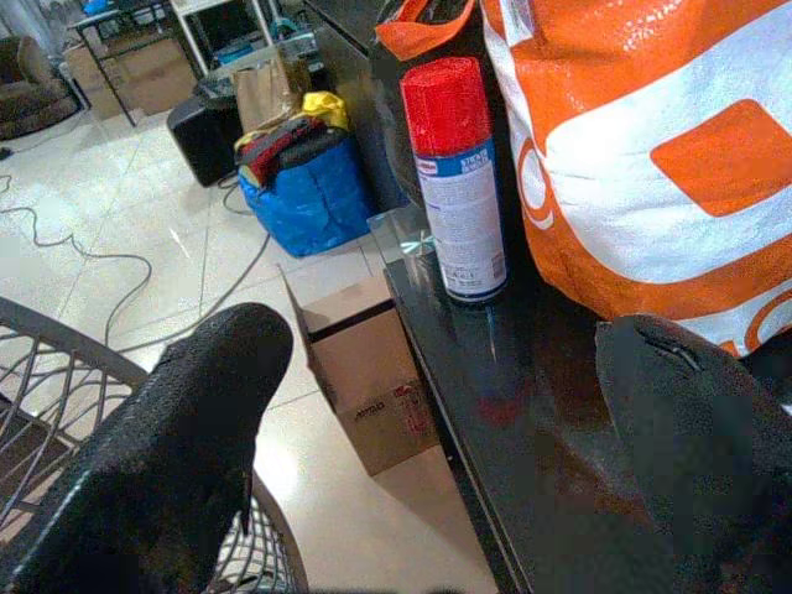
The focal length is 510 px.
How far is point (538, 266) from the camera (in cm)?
37.4
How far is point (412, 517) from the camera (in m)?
0.89
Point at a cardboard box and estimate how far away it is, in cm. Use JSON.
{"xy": [361, 364], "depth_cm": 86.8}
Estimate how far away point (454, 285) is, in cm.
43.3
